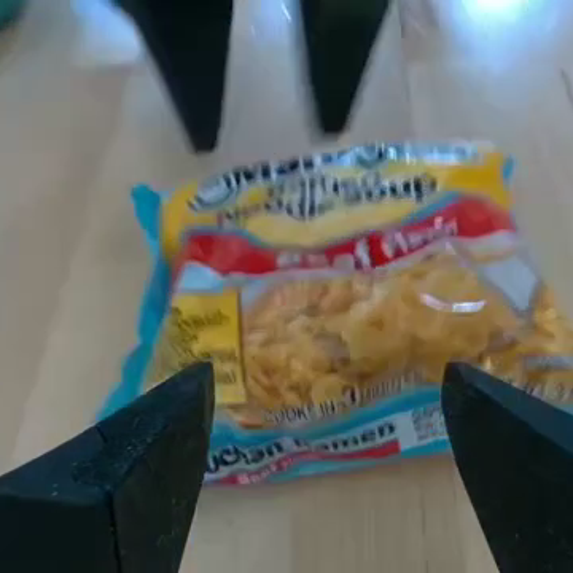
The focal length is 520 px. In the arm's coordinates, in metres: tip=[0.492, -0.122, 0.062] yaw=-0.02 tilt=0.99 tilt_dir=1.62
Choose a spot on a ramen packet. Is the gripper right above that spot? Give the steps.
Ramen packet: pixel (346, 277)
Where the gripper would land: (332, 444)
Offset right in the picture ≈ 0.007 m
Offset up in the picture ≈ 0.040 m
Picture right, in the arm's axes = (cos(yaw), sin(yaw)) = (cos(-0.02), sin(-0.02)) = (1.000, -0.020)
Picture up, in the arm's axes = (-sin(yaw), cos(yaw)) = (0.020, 1.000)
Move = offset right · picture right + offset up · picture up = 0.007 · (1.000, -0.020) + 0.040 · (0.020, 1.000) = (0.008, 0.040) m
New position = tip + move = (0.492, -0.122) + (0.008, 0.040) = (0.500, -0.082) m
Length of the move = √(0.008² + 0.040²) = 0.041 m
Lined up (within 0.02 m)? 0.041 ≥ 0.02, so no
